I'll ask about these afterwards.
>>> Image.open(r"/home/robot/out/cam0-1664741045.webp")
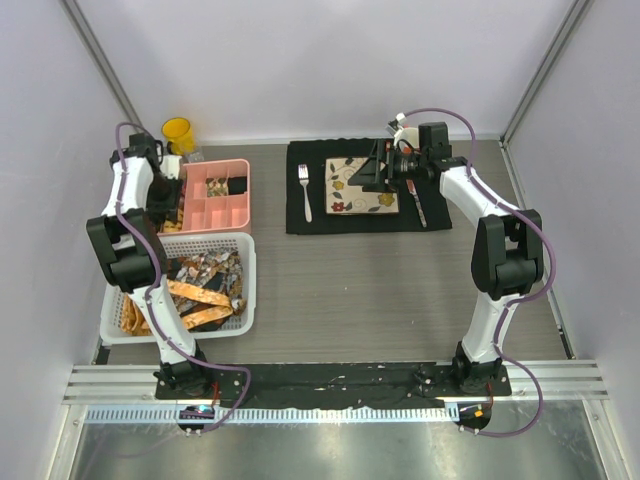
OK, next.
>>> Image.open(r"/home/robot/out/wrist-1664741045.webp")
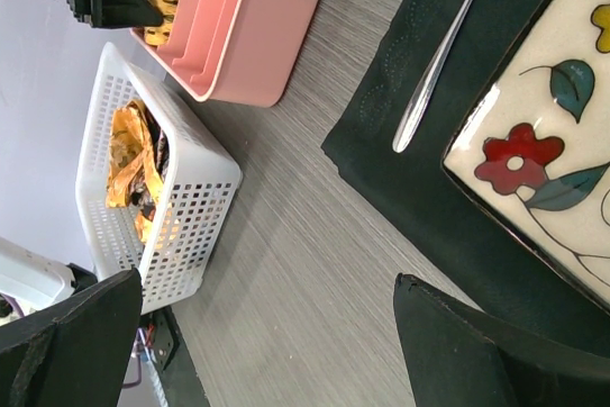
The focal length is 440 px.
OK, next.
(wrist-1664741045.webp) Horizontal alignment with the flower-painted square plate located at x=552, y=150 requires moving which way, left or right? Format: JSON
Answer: {"value": "right"}
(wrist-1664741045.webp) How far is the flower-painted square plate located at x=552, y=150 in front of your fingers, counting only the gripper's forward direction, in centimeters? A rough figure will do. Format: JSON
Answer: {"value_cm": 10}
